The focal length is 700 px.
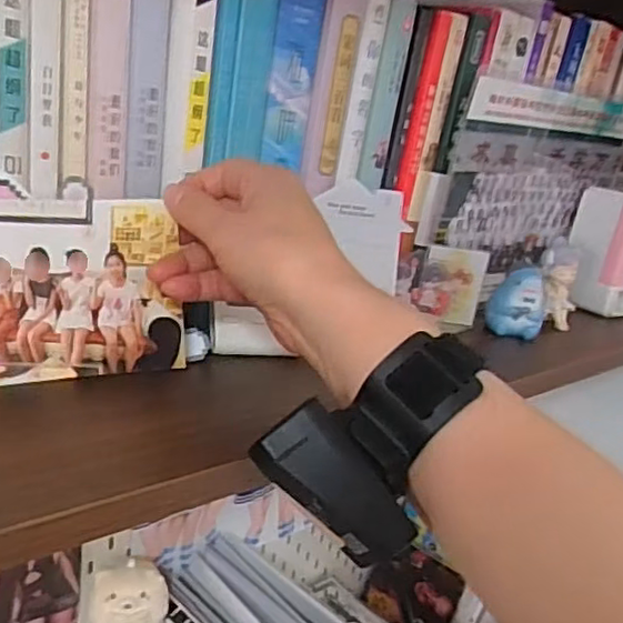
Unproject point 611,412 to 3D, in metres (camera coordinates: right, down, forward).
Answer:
(0.291, 0.100, 0.694)

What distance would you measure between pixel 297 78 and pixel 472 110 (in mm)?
139

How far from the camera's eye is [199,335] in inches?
15.98

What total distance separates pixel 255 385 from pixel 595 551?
218 mm

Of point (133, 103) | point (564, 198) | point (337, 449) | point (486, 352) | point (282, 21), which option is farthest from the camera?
point (564, 198)

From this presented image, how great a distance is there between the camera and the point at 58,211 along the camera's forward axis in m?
0.35

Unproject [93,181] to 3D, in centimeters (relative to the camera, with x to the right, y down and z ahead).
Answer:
(-11.4, -6.7, 37.3)

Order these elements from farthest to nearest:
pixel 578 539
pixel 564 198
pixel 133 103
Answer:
1. pixel 564 198
2. pixel 133 103
3. pixel 578 539

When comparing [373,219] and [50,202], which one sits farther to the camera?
[373,219]

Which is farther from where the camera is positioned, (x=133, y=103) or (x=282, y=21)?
(x=282, y=21)

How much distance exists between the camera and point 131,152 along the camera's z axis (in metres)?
0.38

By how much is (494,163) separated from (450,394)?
326 mm

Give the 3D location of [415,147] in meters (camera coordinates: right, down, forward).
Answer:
(0.072, -0.113, 0.517)

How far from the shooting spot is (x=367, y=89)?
1.571ft

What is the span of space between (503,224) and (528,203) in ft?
0.10

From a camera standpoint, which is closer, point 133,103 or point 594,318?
point 133,103

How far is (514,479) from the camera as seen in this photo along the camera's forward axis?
0.25m

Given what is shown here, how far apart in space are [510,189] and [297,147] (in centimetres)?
20.4

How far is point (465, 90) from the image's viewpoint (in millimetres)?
520

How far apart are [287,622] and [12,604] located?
234 mm

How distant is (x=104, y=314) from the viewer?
0.36m

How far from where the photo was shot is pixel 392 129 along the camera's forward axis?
0.50 m

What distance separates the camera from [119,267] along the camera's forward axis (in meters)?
0.36
